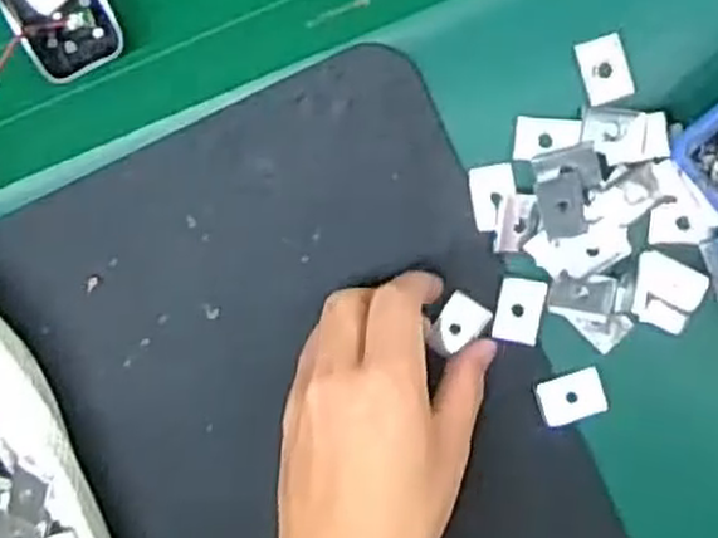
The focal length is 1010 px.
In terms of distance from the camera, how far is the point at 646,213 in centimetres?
44.5

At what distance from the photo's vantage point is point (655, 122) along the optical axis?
43.5 centimetres

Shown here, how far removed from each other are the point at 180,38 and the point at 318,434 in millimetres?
222

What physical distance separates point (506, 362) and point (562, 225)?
0.067 m

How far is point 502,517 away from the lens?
1.535ft

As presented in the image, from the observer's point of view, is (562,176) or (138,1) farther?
(138,1)

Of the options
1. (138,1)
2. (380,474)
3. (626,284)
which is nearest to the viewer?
(380,474)

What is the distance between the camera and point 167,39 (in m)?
0.499

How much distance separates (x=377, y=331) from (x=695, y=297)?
0.473ft

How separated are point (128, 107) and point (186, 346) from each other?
0.127 m

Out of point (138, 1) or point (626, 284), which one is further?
point (138, 1)

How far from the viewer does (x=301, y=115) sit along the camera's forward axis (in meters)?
0.460

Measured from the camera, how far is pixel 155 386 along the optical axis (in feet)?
1.584

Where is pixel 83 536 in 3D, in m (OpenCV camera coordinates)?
(-0.128, 0.124, 0.467)

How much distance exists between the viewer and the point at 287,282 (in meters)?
0.466

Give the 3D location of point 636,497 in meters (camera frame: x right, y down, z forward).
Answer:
(0.127, 0.104, 0.458)

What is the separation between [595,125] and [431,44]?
0.275ft

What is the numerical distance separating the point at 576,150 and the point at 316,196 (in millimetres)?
118

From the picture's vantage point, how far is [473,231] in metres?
0.451

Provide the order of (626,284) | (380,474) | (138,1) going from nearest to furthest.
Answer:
(380,474), (626,284), (138,1)

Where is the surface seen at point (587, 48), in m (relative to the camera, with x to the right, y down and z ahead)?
(0.101, -0.097, 0.442)

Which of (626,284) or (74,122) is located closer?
(626,284)

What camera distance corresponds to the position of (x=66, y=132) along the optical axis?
0.505 metres
